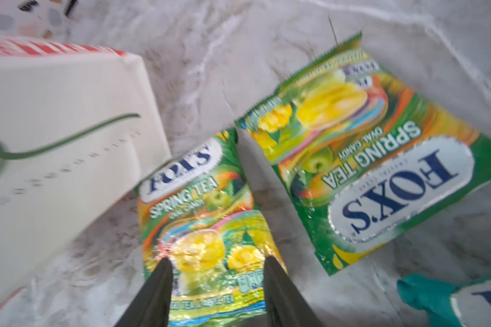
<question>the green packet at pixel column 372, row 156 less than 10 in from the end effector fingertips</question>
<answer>yep</answer>
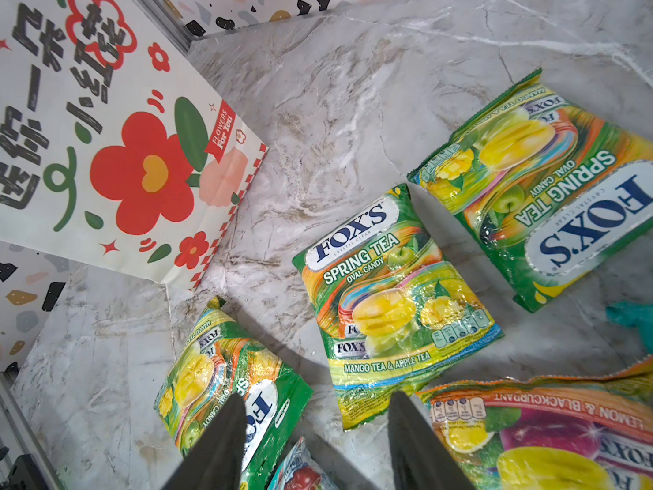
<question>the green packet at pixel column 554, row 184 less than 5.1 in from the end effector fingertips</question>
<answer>nope</answer>
